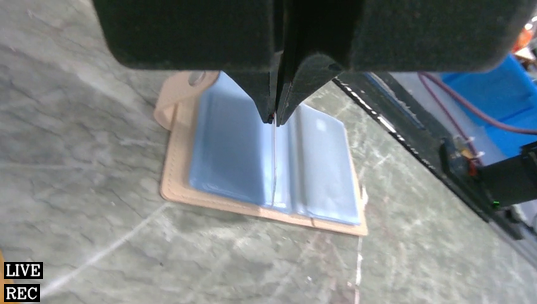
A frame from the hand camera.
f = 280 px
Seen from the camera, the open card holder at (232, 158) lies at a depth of 166 mm.
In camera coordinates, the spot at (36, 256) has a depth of 102 mm.
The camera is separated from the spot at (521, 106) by 530 mm.
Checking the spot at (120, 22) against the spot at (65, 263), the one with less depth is the spot at (120, 22).
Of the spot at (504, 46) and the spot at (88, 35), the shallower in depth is the spot at (504, 46).
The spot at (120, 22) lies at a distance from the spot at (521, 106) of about 724 mm.
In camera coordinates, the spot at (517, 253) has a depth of 410 mm.
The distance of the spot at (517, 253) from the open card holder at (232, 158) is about 492 mm.
